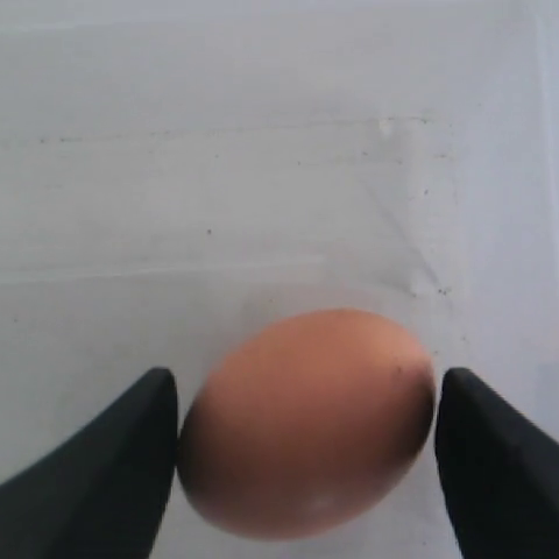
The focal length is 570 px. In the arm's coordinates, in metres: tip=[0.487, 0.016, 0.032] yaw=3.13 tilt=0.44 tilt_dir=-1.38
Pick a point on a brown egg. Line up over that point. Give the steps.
Brown egg: pixel (310, 422)
Spot straight below the gripper: (311, 407)
Error right in the image ≈ 0.001 m
Error up in the image ≈ 0.001 m
Image right, in the arm's axes = (cos(yaw), sin(yaw)) = (cos(3.13), sin(3.13)) = (-1.000, 0.012)
Image up, in the arm's axes = (-sin(yaw), cos(yaw)) = (-0.012, -1.000)
Move = error right · image right + error up · image up = 0.001 · (-1.000, 0.012) + 0.001 · (-0.012, -1.000) = (-0.001, -0.001) m
Target = tip + move = (0.487, 0.016) + (-0.001, -0.001) = (0.486, 0.015) m
Length of the move = √((-0.001)² + (-0.001)²) = 0.001 m
Lined up before the move (within 0.02 m)? 0.001 < 0.02, so yes
